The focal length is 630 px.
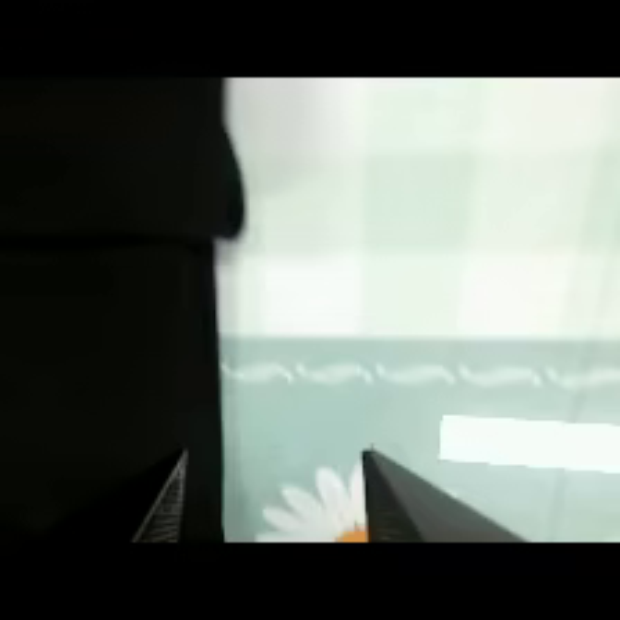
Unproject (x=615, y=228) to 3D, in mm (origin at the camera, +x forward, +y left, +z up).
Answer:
(238, -129, 44)

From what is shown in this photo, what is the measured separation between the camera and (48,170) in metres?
0.256

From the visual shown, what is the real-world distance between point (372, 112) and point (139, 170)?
93 mm

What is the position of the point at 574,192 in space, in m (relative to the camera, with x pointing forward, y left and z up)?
(0.234, -0.112, 0.056)

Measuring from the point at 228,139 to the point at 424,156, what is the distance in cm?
7.4

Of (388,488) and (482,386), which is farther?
(482,386)

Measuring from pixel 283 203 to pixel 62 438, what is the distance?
6.78 inches

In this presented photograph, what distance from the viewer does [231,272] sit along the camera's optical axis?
271 millimetres

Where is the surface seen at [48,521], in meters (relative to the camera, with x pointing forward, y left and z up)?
(0.362, 0.126, -0.101)

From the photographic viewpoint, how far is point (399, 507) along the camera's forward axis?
0.523ft

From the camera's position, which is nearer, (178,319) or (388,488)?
(388,488)

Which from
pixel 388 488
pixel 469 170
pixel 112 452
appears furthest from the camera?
pixel 112 452

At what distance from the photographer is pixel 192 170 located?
0.819 feet

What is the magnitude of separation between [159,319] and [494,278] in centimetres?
14.4

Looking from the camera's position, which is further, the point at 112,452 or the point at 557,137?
the point at 112,452

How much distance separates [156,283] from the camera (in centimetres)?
27.7

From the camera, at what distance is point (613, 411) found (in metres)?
0.281

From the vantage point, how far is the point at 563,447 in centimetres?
29.4

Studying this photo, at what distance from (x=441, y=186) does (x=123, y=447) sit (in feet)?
0.655

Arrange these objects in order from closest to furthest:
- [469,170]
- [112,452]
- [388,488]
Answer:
1. [388,488]
2. [469,170]
3. [112,452]

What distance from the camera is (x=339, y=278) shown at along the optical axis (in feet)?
0.871

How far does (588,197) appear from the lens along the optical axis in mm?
234

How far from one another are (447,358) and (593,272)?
0.218 feet
